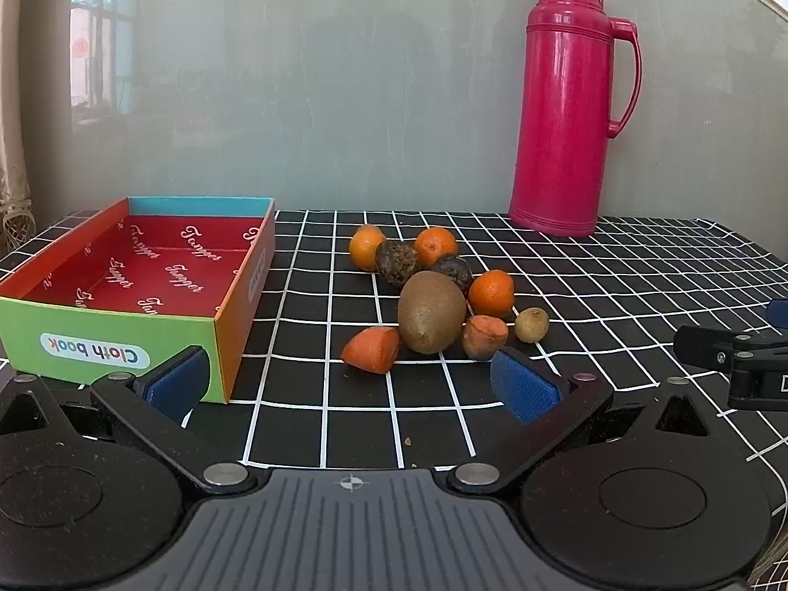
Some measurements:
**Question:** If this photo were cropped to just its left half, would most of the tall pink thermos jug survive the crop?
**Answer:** no

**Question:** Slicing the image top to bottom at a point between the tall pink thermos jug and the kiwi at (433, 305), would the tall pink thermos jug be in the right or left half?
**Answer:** right

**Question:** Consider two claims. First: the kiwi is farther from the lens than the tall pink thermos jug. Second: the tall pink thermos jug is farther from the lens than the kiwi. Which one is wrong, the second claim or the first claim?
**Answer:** the first claim

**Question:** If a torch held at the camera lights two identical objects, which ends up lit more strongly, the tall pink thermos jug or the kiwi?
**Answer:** the kiwi

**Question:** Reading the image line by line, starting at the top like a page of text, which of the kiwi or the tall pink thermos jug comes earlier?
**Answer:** the tall pink thermos jug

